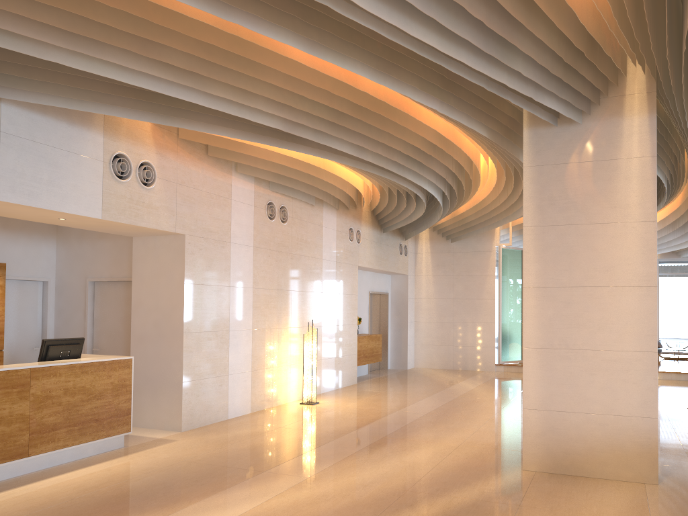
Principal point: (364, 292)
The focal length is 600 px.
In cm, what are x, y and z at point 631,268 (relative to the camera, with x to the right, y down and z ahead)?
(258, -23, 576)

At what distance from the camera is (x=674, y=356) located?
18523 mm

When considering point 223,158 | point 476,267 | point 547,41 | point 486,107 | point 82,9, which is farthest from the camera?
point 476,267

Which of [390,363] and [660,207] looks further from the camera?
[390,363]

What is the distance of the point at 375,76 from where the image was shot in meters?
4.91

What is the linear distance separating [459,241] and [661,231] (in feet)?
18.8

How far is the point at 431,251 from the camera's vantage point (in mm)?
16795

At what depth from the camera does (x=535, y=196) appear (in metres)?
6.13

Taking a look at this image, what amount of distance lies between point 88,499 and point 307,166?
615 centimetres

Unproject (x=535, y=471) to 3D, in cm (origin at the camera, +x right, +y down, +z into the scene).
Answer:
(173, 182, 603)

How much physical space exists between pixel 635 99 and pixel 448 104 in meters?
1.83

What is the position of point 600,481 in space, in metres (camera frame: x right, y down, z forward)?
(2.27, 1.82, 5.72)

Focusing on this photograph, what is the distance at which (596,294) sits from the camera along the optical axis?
19.3 feet

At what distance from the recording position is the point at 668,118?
24.4 ft

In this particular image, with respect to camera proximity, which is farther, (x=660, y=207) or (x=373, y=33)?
(x=660, y=207)

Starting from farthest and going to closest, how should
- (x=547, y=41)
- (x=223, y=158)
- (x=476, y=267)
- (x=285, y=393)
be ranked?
(x=476, y=267) → (x=285, y=393) → (x=223, y=158) → (x=547, y=41)

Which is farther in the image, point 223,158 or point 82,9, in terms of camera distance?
point 223,158

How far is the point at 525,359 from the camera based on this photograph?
612cm

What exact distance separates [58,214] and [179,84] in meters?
2.12

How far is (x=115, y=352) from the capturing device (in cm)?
868

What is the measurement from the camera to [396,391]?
11929 mm

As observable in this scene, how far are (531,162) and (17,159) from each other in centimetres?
505

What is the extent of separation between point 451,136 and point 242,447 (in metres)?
4.85
